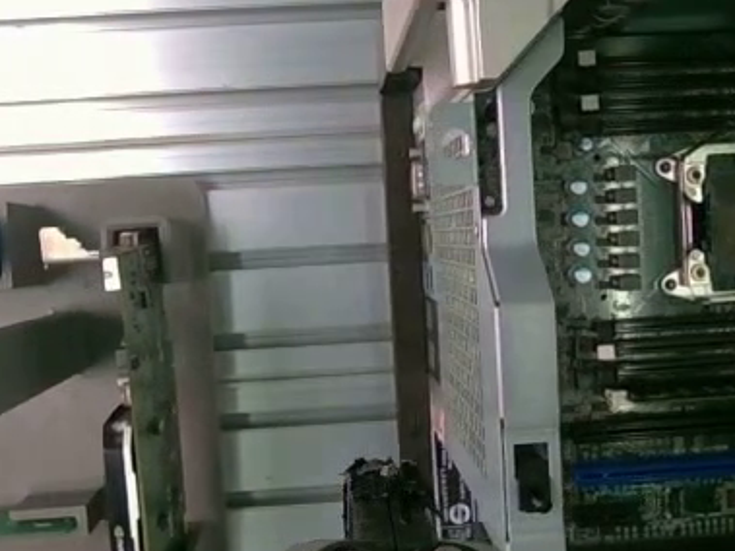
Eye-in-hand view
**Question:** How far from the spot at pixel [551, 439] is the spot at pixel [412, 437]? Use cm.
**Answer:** 15.7 cm

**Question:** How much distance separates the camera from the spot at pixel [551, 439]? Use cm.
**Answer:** 21.5 cm

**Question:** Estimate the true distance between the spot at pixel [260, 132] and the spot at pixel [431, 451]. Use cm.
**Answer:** 17.4 cm

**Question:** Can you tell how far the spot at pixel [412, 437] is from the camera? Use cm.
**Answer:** 36.5 cm

